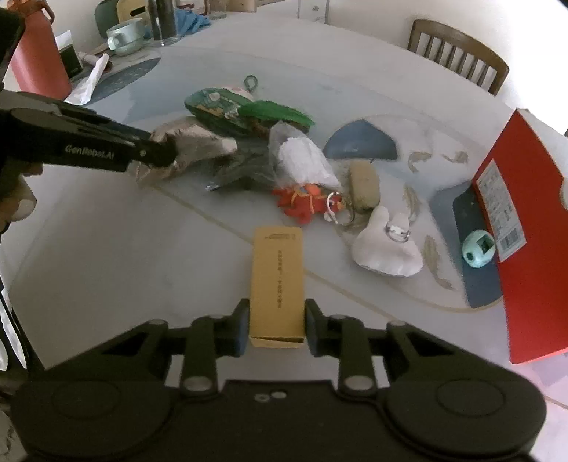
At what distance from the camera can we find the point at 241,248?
0.200 meters

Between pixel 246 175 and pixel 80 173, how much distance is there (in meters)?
0.203

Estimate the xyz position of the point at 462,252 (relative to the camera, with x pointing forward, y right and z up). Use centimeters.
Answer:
(20.2, 15.6, -1.8)

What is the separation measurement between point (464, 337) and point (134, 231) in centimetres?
28.1

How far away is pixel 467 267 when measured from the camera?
0.199m

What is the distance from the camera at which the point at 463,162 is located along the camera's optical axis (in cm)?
27.5

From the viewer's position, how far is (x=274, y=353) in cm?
16.2

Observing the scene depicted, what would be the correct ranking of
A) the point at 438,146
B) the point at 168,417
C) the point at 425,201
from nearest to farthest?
the point at 168,417
the point at 425,201
the point at 438,146

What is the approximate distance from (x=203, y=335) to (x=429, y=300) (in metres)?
0.174

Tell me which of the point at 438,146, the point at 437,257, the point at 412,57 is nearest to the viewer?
the point at 437,257

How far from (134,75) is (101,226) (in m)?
0.330

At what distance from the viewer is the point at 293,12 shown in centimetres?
76.9

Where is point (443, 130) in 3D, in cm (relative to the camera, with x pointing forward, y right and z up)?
(30.6, 21.5, 13.7)

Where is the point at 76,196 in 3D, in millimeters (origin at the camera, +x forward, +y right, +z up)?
(225, -218, 39)

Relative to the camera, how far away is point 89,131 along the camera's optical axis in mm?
119

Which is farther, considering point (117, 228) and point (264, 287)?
point (117, 228)

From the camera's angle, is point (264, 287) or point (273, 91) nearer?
point (264, 287)

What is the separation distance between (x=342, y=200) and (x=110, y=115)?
333mm

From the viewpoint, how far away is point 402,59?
0.439 meters

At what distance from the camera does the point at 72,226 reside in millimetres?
205

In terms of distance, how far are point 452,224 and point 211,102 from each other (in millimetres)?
258

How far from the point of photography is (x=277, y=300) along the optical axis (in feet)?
0.442
